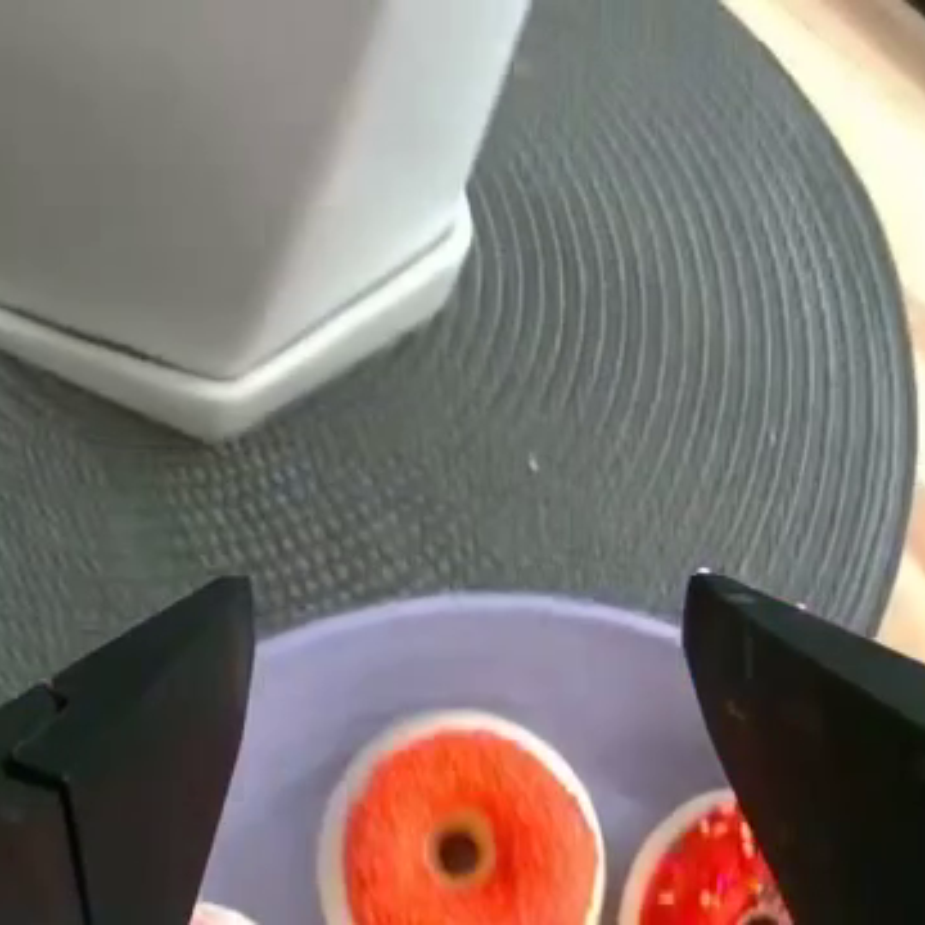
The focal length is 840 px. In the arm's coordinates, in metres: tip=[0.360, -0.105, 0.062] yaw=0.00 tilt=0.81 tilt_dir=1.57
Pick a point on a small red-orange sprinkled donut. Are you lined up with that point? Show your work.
Small red-orange sprinkled donut: pixel (458, 836)
Where the gripper would land if lowered vertically: (449, 695)
Offset right in the image ≈ 0.000 m
Offset up in the image ≈ -0.026 m
Image right, in the arm's axes = (cos(yaw), sin(yaw)) = (cos(0.00), sin(0.00)) = (1.000, 0.000)
Image up, in the arm's axes = (-sin(yaw), cos(yaw)) = (0.000, 1.000)
Move = offset right × image right + offset up × image up = 0.000 × (1.000, 0.000) + (-0.026) × (0.000, 1.000) = (0.000, -0.026) m
New position = tip + move = (0.360, -0.105) + (0.000, -0.026) = (0.360, -0.131) m
Length of the move = √(0.000² + (-0.026)²) = 0.026 m
Lined up (within 0.02 m)? 0.026 ≥ 0.02, so no
